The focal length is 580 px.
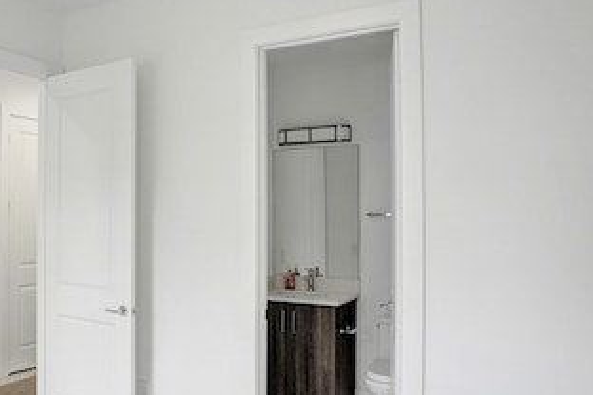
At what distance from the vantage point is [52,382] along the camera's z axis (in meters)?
3.40

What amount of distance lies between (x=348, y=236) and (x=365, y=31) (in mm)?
1973

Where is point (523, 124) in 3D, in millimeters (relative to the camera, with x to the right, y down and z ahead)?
(894, -300, 2623)

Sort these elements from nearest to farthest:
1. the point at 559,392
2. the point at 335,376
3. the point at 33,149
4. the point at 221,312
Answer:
the point at 559,392, the point at 221,312, the point at 335,376, the point at 33,149

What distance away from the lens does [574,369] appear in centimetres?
255

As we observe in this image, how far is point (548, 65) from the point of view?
260 cm

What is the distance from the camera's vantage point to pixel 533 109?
8.58 feet

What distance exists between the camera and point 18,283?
15.7ft

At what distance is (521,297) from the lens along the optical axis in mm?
2615

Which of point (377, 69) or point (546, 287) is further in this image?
point (377, 69)

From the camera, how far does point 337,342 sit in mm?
4052

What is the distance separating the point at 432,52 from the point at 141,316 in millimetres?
2109

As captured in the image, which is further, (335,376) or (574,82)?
(335,376)

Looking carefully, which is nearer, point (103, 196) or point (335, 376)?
point (103, 196)

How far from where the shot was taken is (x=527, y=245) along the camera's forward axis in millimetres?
2610

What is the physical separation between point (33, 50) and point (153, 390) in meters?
2.23

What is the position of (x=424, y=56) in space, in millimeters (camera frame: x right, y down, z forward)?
(544, -634, 2773)

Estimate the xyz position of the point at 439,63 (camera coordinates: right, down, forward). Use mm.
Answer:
(602, -592, 2749)

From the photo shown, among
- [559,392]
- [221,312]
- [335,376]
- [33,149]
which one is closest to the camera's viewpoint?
[559,392]

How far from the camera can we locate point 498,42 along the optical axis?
2668mm

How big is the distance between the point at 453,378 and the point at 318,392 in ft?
5.06

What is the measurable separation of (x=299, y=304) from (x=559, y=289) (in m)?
1.87

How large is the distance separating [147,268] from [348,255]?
1728mm
